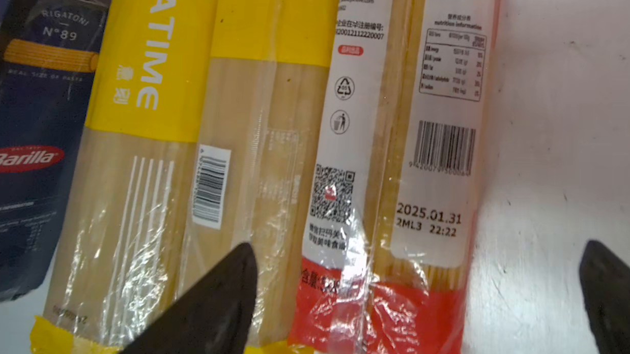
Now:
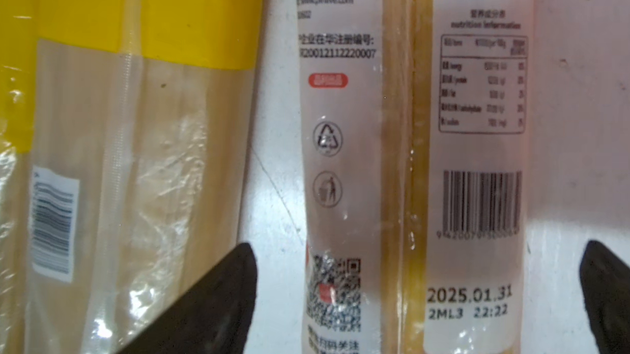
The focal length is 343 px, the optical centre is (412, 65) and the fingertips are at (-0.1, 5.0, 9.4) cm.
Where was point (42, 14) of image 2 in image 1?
[214, 42]
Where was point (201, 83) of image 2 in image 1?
[312, 77]
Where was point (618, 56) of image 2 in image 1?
[614, 34]
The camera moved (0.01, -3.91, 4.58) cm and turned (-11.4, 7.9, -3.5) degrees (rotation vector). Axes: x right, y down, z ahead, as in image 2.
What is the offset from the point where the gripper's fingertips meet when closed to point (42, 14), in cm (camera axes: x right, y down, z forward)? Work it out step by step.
In image 1: (214, 42)
Lens distortion: small
With the camera's turn undone = (214, 42) rotated by (11.4, -7.9, 3.5) degrees = (139, -50)
Disparity in x = 139 - 42 = 97 px
Pixels from centre = 139 - 412 = -273 px
Depth = (focal length × move right - pixels from centre × move ahead) / disparity = (343 × 0.01 - (-273) × 4.58) / 97 = (3.43 - (-1250.34)) / 97 = 1253.77 / 97 = 12.9 cm
Right of the camera = (x - centre x) × depth / focal length = (42 - 412) × 12.9 / 343 = -13.9 cm
Down from the camera = (y - centre y) × depth / focal length = (14 - 65) × 12.9 / 343 = -1.9 cm
Offset = (right, down, depth) - fingertips = (-13.9, -1.9, 12.9) - (-0.1, 5.0, 9.4) = (-13.8, -6.9, 3.5) cm
Is that point where the fingertips would close? no
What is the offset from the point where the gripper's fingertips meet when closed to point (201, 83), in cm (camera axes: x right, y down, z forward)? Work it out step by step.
In image 1: (312, 77)
Lens distortion: small
With the camera's turn undone = (312, 77) rotated by (11.4, -7.9, 3.5) degrees = (258, -1)
Disparity in y = -1 - 83 = -84 px
Pixels from centre = -1 - 65 = -66 px
Depth = (focal length × move down - pixels from centre × move ahead) / disparity = (343 × (-3.91) - (-66) × 4.58) / (-84) = (-1341.13 - (-302.28)) / (-84) = -1038.85 / (-84) = 12.4 cm
Right of the camera = (x - centre x) × depth / focal length = (201 - 412) × 12.4 / 343 = -7.6 cm
Down from the camera = (y - centre y) × depth / focal length = (83 - 65) × 12.4 / 343 = 0.7 cm
Offset = (right, down, depth) - fingertips = (-7.6, 0.7, 12.4) - (-0.1, 5.0, 9.4) = (-7.5, -4.3, 3.0) cm
Is that point where the fingertips would close? no
